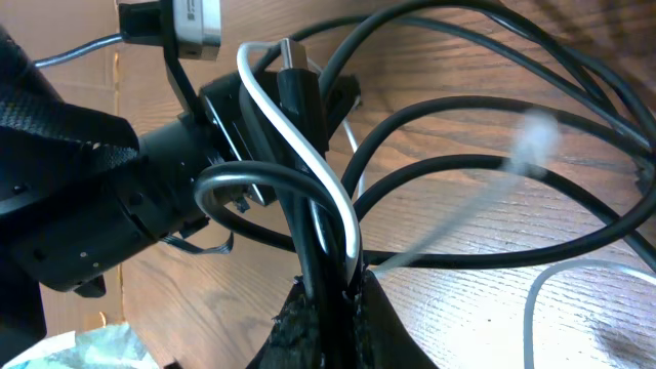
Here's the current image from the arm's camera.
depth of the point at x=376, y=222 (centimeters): 26
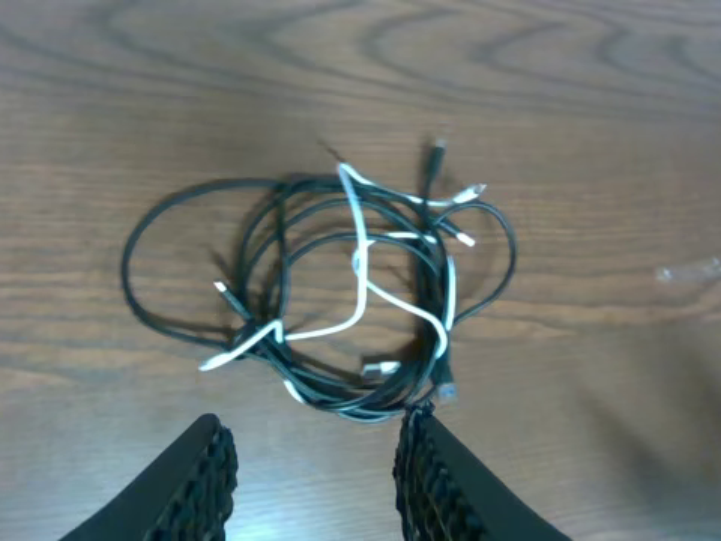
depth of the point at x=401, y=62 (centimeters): 40
